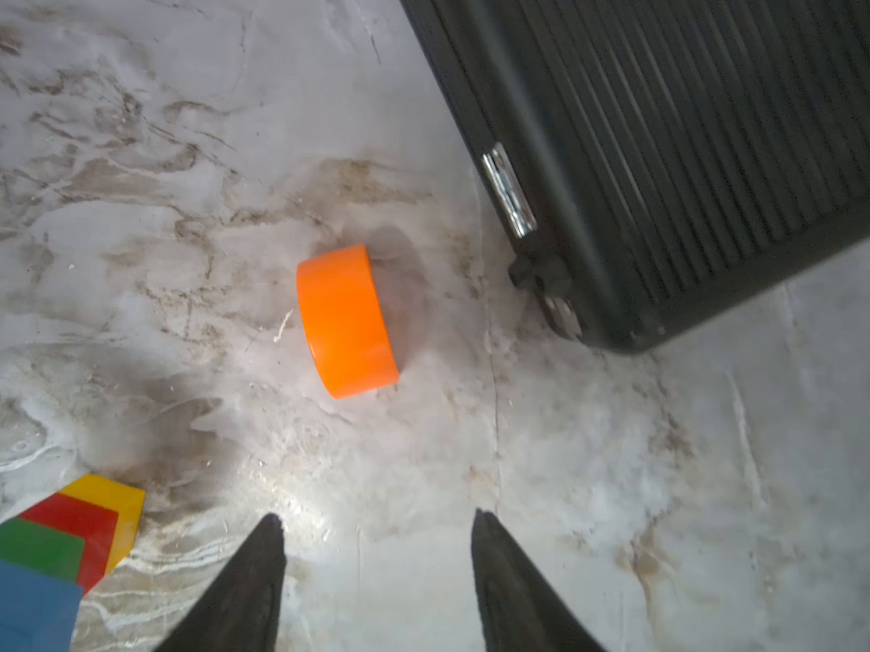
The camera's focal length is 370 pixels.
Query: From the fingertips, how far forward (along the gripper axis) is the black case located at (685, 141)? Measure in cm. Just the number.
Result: 6.4
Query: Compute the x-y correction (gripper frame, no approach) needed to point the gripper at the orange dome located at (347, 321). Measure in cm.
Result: 1.5 left; 2.3 up
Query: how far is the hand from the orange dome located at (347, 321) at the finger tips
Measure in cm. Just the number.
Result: 7.4
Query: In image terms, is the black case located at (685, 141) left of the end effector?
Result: No
